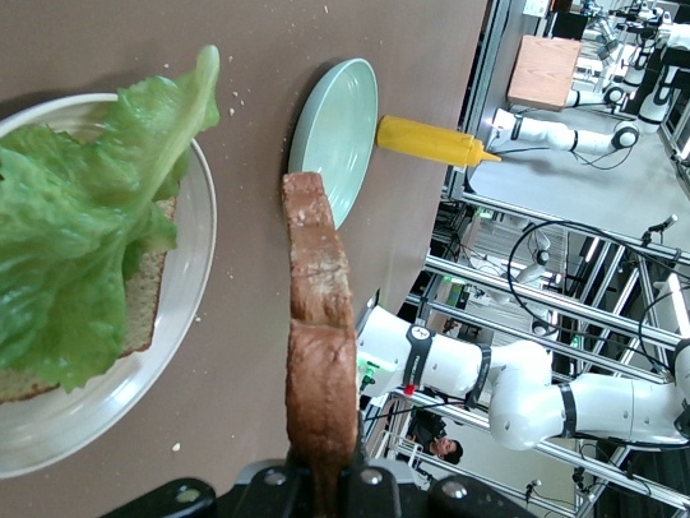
Query: Give me the depth of the spot at pixel <443, 149>. Round it.
Result: 69 centimeters.
Query: Which is the more distant of the spot at pixel <180, 398> and the spot at pixel <92, 467>?
Result: The spot at pixel <180, 398>.
Query: Which is closer to the camera if you compare the spot at pixel <281, 126> and the spot at pixel <557, 402>?
Result: The spot at pixel <281, 126>.
Query: From the camera, how far is the spot at pixel <359, 174>? Round it.
Result: 62 centimeters.
Query: Is the spot at pixel <444, 350> less than 200 centimeters from the camera?
Result: Yes.
Query: How far is it from the spot at pixel <180, 398> over to the spot at pixel <444, 350>? Round it.
Result: 64 centimeters.
